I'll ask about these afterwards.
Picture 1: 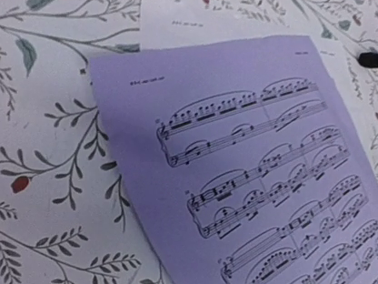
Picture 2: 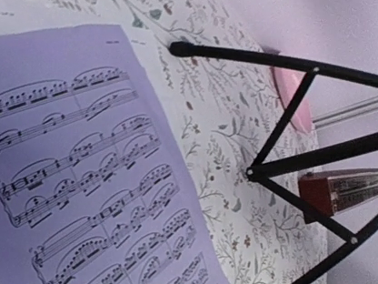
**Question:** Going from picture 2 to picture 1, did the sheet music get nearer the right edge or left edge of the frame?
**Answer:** Right edge

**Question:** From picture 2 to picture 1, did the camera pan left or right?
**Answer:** Left

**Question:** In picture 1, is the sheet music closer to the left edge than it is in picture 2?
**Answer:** No

